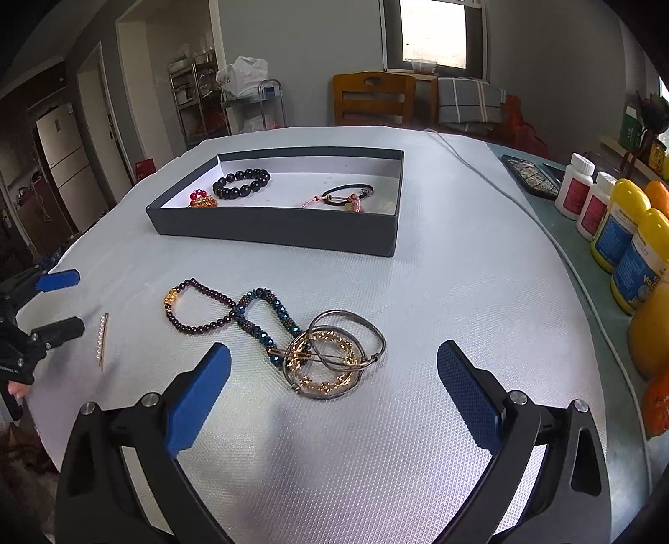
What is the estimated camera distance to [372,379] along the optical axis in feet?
0.461

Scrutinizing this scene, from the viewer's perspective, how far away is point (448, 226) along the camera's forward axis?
24.1 cm

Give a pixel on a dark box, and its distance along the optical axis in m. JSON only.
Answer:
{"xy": [272, 228], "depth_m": 0.223}

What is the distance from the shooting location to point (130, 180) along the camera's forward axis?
2.398 meters

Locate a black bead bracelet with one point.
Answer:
(241,183)

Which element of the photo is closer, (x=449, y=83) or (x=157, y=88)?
(x=449, y=83)

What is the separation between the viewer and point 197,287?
8.00 inches

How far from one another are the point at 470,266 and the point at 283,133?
55.6 centimetres

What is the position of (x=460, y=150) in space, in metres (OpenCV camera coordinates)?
(0.250, -0.243, 0.414)

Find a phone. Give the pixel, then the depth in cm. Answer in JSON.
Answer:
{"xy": [529, 178], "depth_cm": 31.4}

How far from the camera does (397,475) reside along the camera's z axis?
99 millimetres

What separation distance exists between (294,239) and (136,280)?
7.21 inches

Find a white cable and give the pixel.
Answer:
(544, 234)

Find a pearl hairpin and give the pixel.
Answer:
[101, 339]

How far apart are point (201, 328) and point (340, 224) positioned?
133mm

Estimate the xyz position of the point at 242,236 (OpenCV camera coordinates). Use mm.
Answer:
(-88, -38, 242)

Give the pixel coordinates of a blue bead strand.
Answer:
[268, 318]

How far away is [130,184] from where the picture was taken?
2.434 meters

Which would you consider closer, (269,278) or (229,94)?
(269,278)

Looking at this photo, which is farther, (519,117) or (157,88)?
(157,88)

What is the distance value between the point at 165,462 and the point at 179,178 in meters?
0.536

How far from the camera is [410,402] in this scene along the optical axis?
0.128 meters

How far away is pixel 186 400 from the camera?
69 mm
